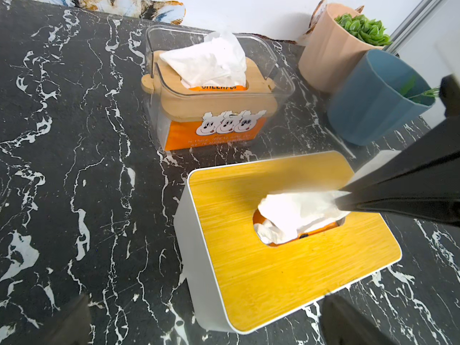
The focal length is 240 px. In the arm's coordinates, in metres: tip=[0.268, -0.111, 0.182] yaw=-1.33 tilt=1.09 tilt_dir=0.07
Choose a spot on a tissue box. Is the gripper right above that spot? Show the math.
Tissue box: at (264, 270)
Where the gripper would land: (153, 330)
Offset right in the picture ≈ 0.072 m
Offset up in the picture ≈ 0.036 m
Picture right, in the arm's axes = (cos(yaw), sin(yaw)) = (cos(-1.33), sin(-1.33)) = (0.238, -0.971)
Picture up, in the arm's axes = (-sin(yaw), cos(yaw)) = (0.971, 0.238)
Move = offset right × picture right + offset up × picture up = 0.072 × (0.238, -0.971) + 0.036 × (0.971, 0.238) = (0.052, -0.061) m
New position = tip + move = (0.268, -0.111) + (0.052, -0.061) = (0.320, -0.172) m
Distance to move = √(0.052² + (-0.061)²) = 0.080 m
Lined up (within 0.02 m)? 0.080 ≥ 0.02, so no
